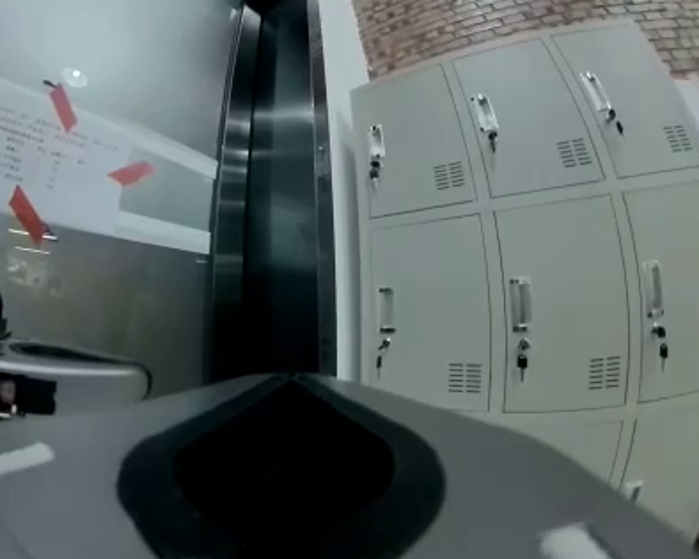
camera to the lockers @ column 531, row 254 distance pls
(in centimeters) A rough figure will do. 52cm
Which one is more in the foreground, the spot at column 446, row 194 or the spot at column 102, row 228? the spot at column 102, row 228
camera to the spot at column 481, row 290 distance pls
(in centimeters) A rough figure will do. 56cm
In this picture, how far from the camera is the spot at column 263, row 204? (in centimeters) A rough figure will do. 60cm
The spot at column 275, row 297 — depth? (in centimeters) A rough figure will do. 57cm
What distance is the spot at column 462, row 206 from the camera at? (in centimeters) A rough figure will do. 58cm
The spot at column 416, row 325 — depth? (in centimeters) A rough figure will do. 61cm
